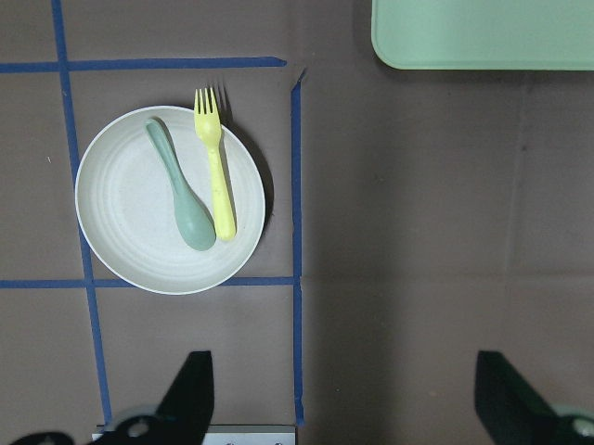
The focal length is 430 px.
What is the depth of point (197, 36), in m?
0.45
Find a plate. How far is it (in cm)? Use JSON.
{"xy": [122, 190], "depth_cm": 47.9}
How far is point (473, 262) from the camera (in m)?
0.50
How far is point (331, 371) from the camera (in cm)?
52.9
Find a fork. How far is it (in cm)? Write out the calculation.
Position in the image: (207, 122)
Endpoints: (201, 89), (226, 240)
Apparent size = √((226 − 201)² + (240 − 89)²) = 153 px
True size ≈ 16.5 cm
Distance from the camera = focal length × true size / apparent size = 430 × 16.5 / 153 = 46.4 cm
